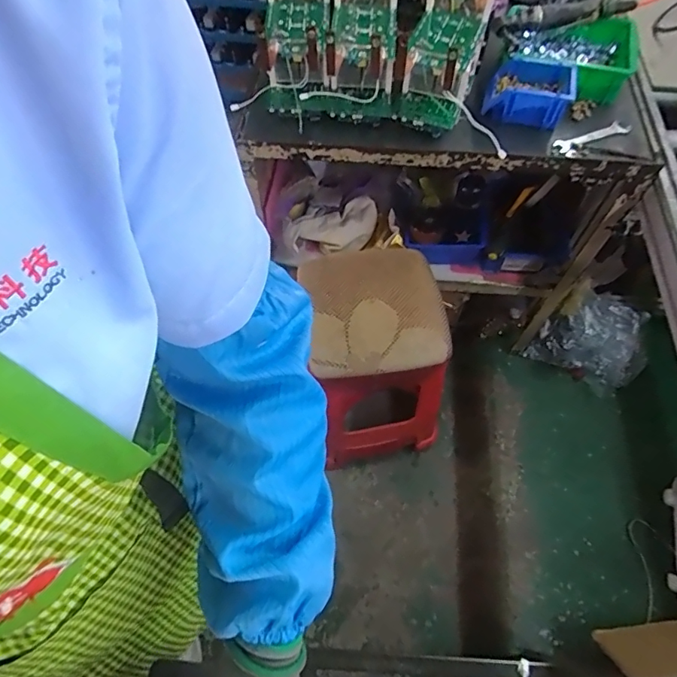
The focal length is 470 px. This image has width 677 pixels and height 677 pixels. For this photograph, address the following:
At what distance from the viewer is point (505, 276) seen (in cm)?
118.2

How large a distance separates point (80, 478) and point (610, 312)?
137.5 cm

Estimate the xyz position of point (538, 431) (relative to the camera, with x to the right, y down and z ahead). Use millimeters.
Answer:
(575, 266, 1350)

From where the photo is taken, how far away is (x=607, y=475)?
1.294m

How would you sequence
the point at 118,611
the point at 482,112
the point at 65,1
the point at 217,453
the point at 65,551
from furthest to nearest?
the point at 482,112 → the point at 118,611 → the point at 217,453 → the point at 65,551 → the point at 65,1

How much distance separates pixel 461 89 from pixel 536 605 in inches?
45.40

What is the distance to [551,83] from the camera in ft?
2.877

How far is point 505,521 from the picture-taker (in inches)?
48.58

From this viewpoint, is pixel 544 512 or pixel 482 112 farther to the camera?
pixel 544 512

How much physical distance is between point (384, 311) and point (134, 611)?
0.663 m

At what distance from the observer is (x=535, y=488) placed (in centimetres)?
128.0

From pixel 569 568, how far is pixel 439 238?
0.881 meters

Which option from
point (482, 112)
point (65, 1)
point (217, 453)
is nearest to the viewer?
point (65, 1)

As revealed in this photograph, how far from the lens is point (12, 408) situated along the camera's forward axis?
6.87 inches

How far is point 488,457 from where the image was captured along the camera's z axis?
131.5cm

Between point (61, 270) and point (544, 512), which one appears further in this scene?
point (544, 512)

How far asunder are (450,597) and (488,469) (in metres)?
0.343

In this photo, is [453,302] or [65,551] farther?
[453,302]

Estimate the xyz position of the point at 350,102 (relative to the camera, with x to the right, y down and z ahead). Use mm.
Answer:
(23, -437, 873)

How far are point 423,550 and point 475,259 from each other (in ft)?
2.447

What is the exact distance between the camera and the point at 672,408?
1291mm

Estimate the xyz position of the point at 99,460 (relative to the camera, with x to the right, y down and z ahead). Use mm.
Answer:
(-110, 56, 216)

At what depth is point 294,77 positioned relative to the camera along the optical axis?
846 millimetres
